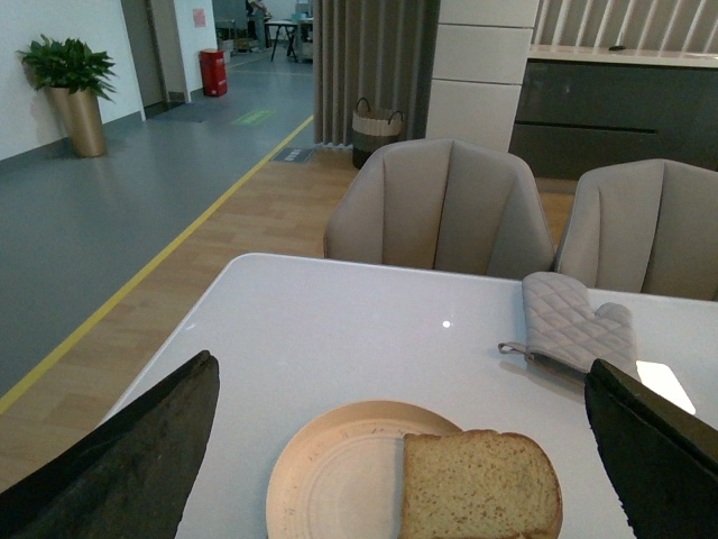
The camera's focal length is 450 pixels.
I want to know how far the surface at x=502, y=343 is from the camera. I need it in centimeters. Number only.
61.7
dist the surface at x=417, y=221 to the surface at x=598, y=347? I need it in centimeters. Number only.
42.3
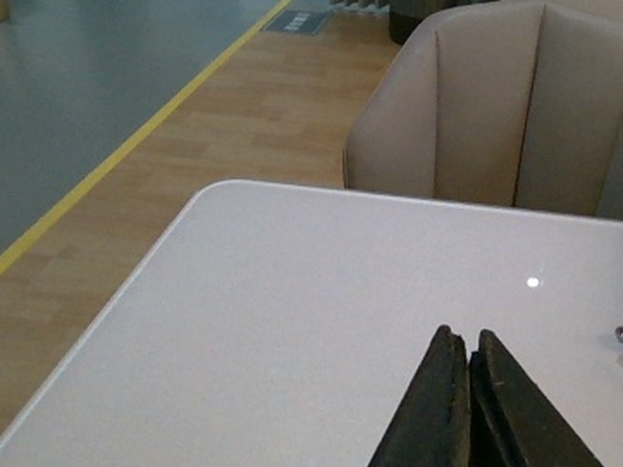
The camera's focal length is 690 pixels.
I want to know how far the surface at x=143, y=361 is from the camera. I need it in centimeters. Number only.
60.8
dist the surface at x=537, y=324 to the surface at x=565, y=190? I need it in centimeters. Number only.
31.2
